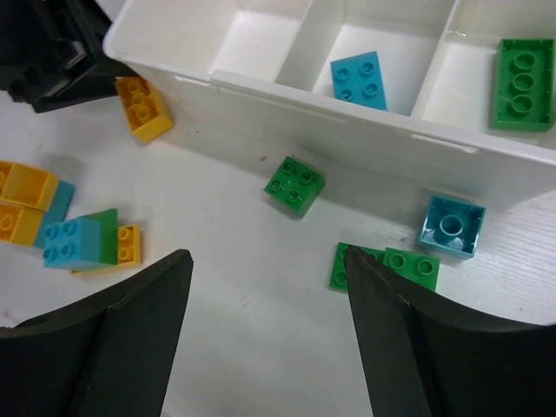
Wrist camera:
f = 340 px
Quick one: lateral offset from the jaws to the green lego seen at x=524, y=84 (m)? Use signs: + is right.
0.169
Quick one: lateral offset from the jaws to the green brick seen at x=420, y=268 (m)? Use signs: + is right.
0.088
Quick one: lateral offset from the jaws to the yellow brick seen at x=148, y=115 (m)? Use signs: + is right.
-0.108
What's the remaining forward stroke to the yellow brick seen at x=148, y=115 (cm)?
17.4
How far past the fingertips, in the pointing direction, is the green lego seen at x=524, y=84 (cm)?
12.8
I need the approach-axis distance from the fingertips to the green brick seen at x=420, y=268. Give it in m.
0.021
